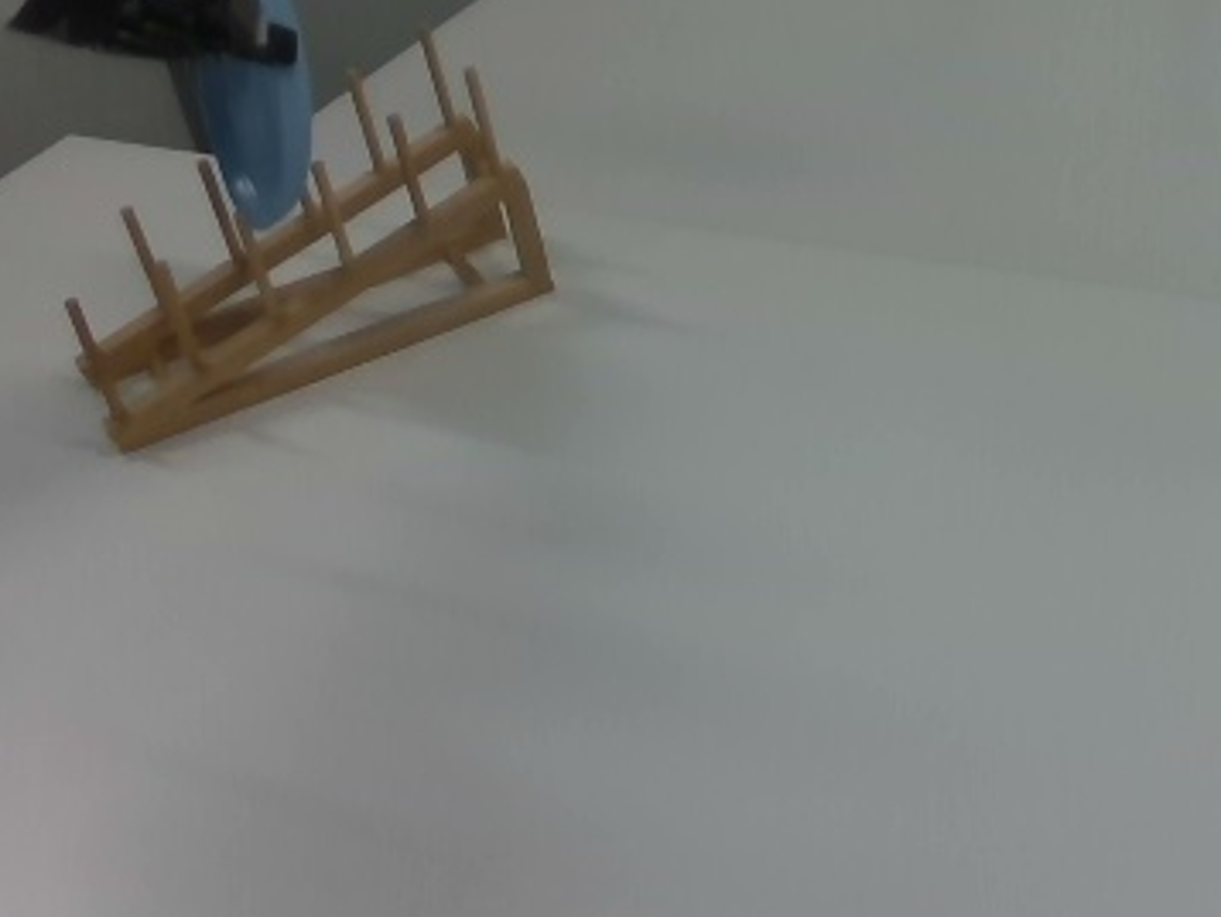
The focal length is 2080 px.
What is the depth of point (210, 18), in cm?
121.9
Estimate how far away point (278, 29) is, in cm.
125.9
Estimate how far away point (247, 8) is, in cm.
122.2
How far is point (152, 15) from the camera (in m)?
1.186
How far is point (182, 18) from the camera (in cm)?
119.9
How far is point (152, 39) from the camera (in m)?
1.214
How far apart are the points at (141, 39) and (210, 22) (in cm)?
4.0
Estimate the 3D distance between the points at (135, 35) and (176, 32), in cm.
2.4
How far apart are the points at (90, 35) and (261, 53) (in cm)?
11.8
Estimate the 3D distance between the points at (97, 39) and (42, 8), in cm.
4.0
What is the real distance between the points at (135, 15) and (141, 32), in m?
0.018
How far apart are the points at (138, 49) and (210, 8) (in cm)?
9.2
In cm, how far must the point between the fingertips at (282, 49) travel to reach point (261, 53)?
2.6
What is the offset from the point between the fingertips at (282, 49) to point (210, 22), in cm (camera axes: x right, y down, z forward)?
-2.4, -0.7, -6.2
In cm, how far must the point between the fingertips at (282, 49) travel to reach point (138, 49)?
8.4
